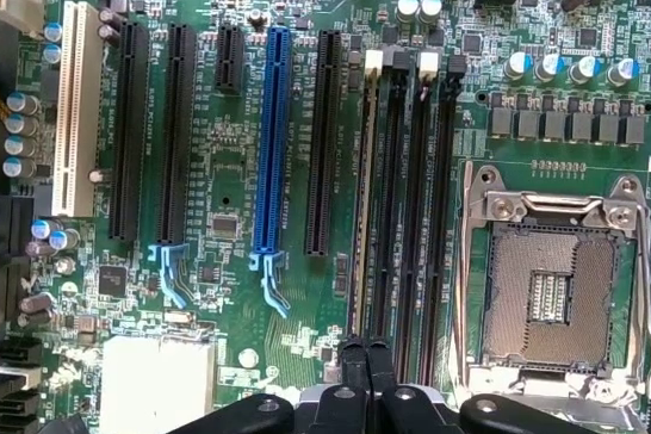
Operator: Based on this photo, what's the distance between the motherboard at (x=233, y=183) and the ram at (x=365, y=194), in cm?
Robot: ~6 cm
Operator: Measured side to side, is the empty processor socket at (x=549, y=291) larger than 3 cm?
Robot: yes
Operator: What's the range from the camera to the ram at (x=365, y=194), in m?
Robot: ~0.19 m
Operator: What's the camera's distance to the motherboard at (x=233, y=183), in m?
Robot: ~0.20 m
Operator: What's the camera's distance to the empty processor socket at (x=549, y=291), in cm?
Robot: ~19 cm
